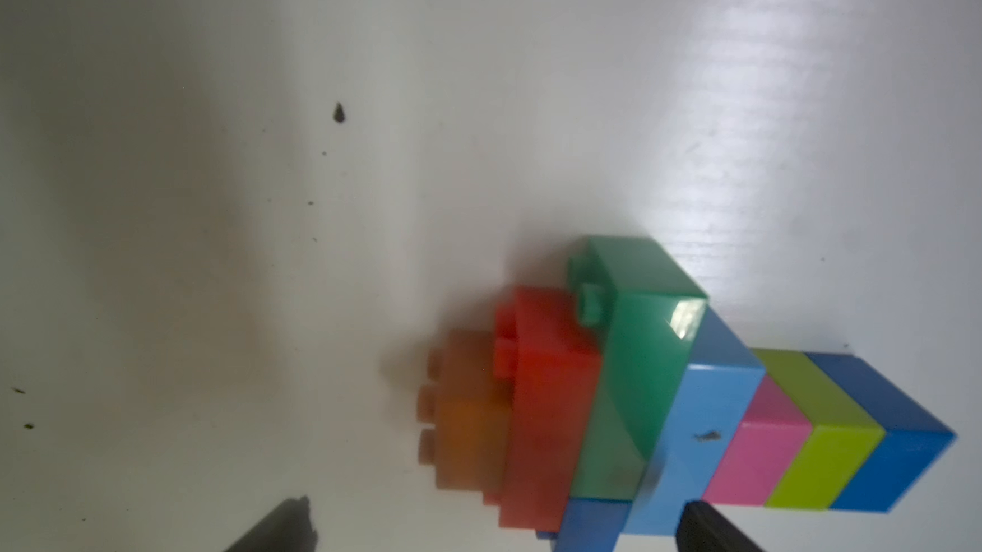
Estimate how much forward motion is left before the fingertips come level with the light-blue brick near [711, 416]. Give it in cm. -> 0.6 cm more.
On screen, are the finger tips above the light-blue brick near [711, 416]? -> Nope.
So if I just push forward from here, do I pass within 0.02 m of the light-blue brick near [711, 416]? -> Nope.
